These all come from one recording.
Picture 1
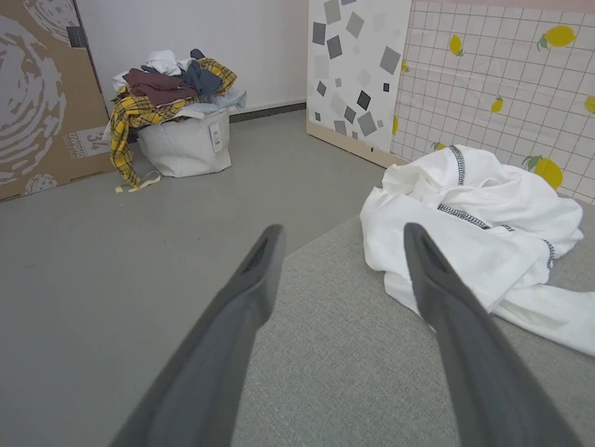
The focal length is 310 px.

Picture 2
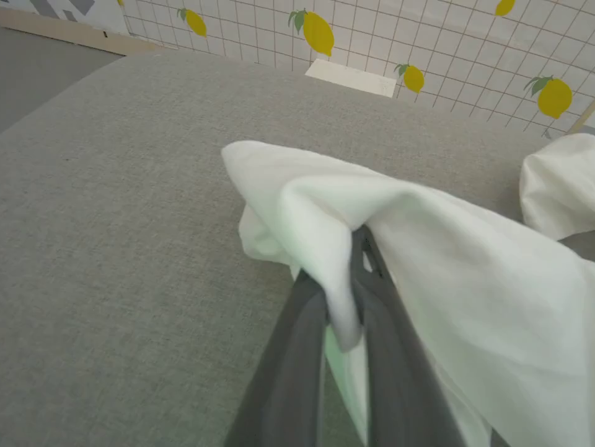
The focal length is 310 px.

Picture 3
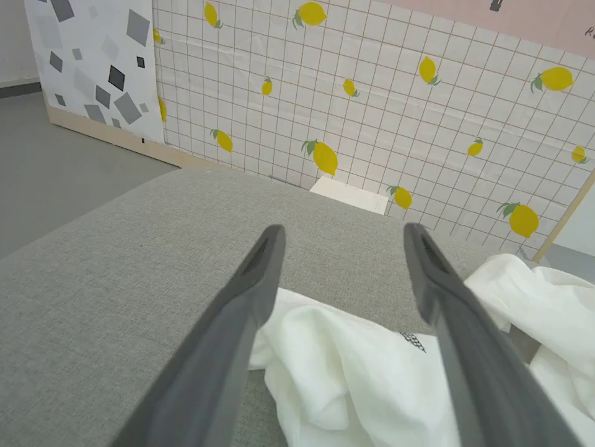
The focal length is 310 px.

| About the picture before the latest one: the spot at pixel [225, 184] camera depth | 20 cm |
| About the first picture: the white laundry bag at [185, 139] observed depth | 117 cm |
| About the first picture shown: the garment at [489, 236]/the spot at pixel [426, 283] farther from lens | The garment at [489, 236] |
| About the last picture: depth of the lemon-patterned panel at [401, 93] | 74 cm |
